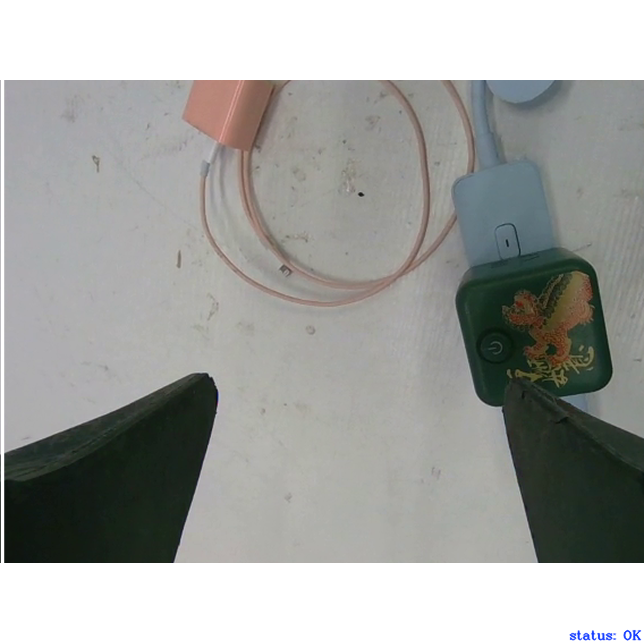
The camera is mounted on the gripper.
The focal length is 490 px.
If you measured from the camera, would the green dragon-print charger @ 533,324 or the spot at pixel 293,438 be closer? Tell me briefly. Closer: the green dragon-print charger @ 533,324
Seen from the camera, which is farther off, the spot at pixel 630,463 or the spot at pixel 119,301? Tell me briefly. The spot at pixel 119,301 is farther.
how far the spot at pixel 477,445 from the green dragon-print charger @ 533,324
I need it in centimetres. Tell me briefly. Roughly 13.8 centimeters.
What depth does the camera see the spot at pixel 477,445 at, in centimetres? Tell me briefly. It's 30.4 centimeters away.
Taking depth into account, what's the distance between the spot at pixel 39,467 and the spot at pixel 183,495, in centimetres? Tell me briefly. They're about 5.2 centimeters apart.
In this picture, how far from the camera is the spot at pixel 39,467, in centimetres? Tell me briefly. The spot at pixel 39,467 sits about 8.3 centimeters away.
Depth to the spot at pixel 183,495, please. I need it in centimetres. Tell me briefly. About 13.0 centimeters.
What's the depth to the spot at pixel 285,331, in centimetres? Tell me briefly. 34.1 centimeters.
